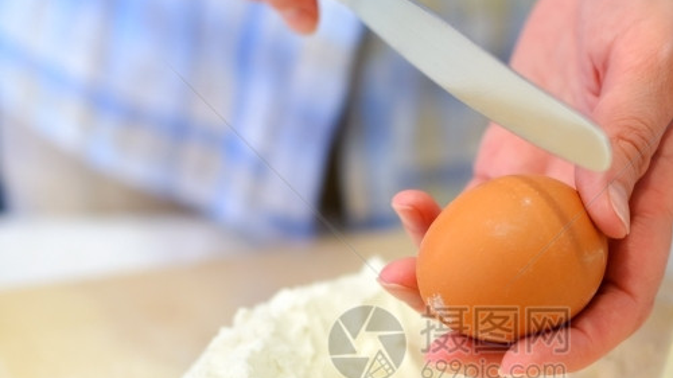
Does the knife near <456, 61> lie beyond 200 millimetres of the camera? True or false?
true
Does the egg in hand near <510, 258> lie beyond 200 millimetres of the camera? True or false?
true
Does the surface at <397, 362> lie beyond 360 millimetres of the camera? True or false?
true
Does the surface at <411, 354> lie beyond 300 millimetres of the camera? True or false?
true
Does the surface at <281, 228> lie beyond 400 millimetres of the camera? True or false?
true
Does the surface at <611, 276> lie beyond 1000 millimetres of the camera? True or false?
false
